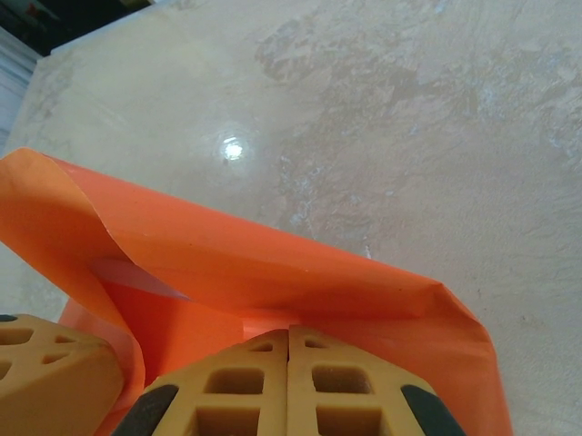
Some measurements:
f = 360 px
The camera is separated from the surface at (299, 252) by 7.8 cm.
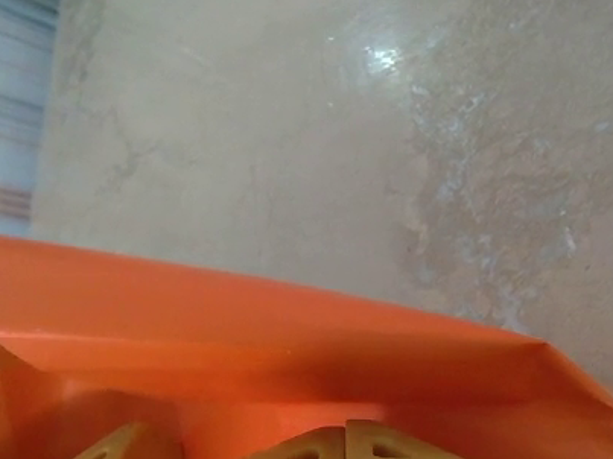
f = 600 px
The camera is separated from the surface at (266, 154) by 37.7 cm.
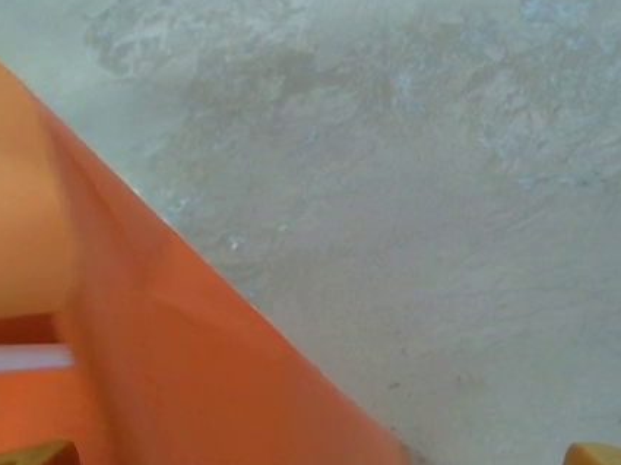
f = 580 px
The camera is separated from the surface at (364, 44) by 31.7 cm.
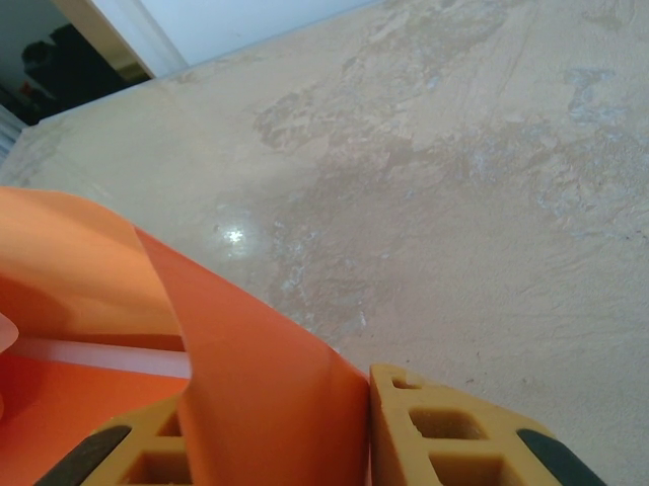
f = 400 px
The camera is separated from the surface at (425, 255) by 26.3 cm.
